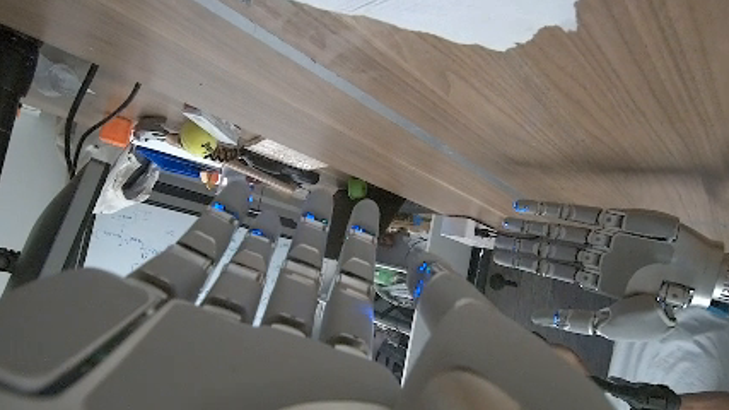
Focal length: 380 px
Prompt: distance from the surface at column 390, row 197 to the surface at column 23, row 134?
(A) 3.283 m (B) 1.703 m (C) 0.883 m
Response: (B) 1.703 m

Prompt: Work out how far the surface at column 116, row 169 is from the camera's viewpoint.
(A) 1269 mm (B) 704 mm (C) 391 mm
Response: (A) 1269 mm

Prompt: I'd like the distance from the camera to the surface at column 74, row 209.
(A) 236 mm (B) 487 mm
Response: (B) 487 mm

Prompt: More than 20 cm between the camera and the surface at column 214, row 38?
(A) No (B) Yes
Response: (B) Yes

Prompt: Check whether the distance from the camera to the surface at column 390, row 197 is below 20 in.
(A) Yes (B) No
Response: (B) No

